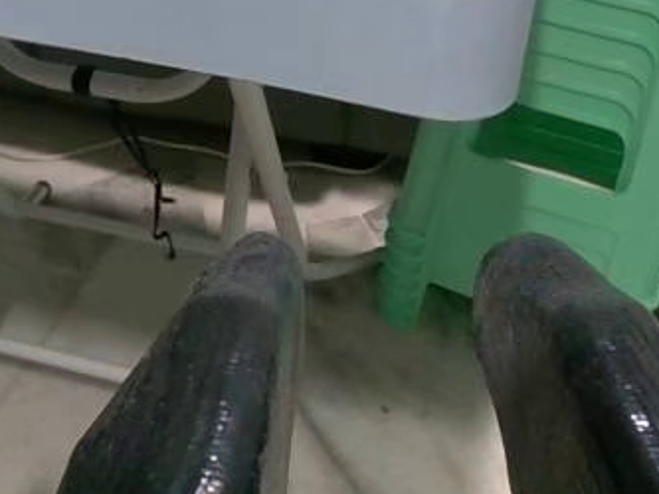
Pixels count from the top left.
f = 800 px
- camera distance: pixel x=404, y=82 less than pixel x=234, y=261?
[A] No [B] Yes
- [A] No
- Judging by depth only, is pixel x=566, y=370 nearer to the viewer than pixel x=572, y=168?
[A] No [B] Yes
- [B] Yes
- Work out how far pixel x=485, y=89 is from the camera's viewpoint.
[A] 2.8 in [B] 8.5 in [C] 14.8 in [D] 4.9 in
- [B] 8.5 in
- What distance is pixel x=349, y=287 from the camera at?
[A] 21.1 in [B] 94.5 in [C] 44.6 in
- [C] 44.6 in
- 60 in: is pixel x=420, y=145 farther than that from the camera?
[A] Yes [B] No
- [B] No
